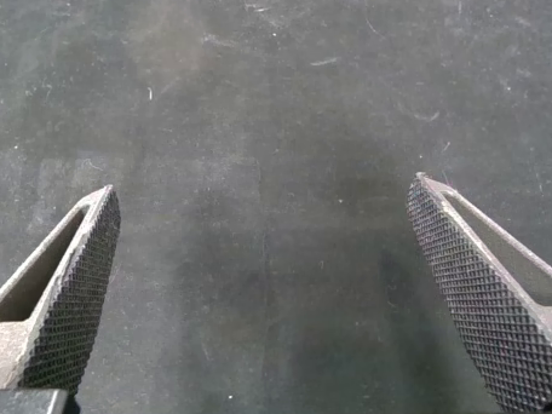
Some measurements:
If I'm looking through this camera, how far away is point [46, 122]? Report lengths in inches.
Approx. 8.7 inches
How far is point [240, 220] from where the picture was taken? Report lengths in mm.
Approx. 206 millimetres
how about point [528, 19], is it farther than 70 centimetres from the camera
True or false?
False
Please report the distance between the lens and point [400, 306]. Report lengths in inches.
Approx. 7.7 inches
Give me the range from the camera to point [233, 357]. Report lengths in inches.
Approx. 7.0 inches
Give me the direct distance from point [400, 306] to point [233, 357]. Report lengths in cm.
Approx. 8.4 centimetres
